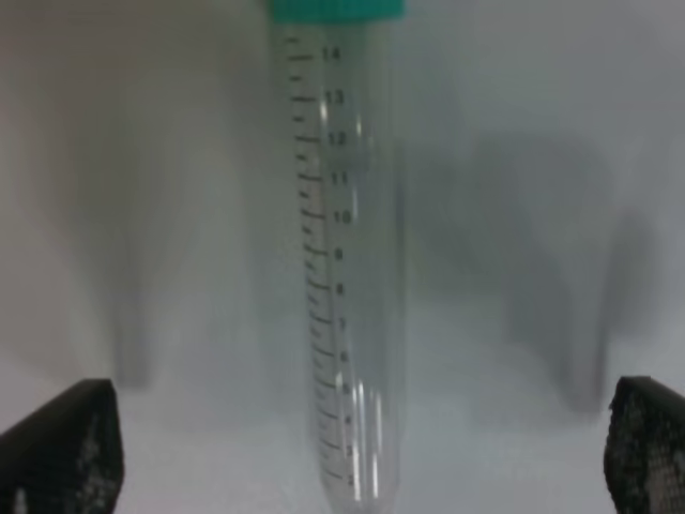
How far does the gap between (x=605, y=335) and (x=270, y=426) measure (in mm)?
65

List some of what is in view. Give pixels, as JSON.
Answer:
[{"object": "test tube", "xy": [348, 269]}]

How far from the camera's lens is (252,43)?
0.352 ft

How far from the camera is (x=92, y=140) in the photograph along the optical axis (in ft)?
0.37

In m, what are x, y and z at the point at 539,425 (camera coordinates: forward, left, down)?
(0.123, -0.038, 0.031)

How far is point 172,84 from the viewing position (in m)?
0.11

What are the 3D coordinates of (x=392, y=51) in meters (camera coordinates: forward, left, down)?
(0.106, -0.009, -0.034)

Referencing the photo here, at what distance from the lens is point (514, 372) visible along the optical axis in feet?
0.39

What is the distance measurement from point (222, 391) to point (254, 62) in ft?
0.20

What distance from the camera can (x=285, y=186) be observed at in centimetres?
11.3

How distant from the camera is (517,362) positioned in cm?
12.0

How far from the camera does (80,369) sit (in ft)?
0.41

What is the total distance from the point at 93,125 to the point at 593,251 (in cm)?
8.9

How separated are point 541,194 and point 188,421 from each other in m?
0.08

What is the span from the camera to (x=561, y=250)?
114mm
